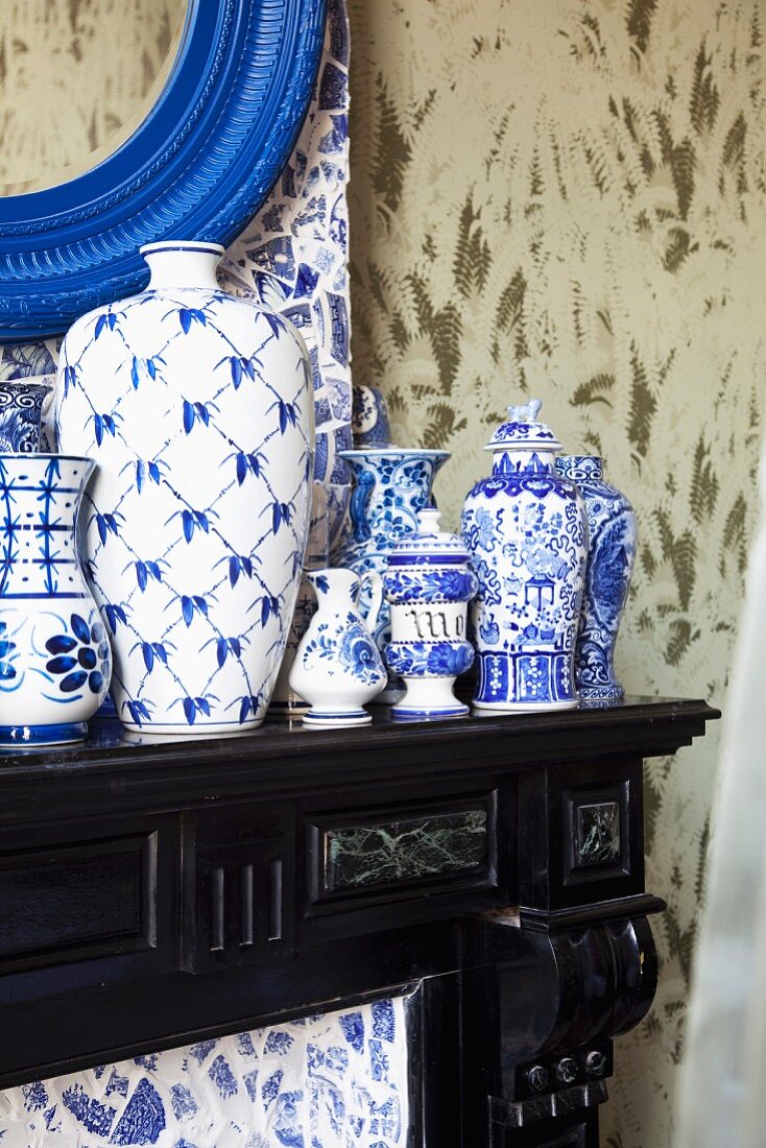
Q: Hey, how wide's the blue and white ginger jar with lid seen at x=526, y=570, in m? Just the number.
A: 0.10
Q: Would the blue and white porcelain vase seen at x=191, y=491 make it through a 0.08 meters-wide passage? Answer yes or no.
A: No
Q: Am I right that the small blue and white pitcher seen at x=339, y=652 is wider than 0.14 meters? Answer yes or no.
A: No
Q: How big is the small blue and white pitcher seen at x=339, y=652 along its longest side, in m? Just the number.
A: 0.13
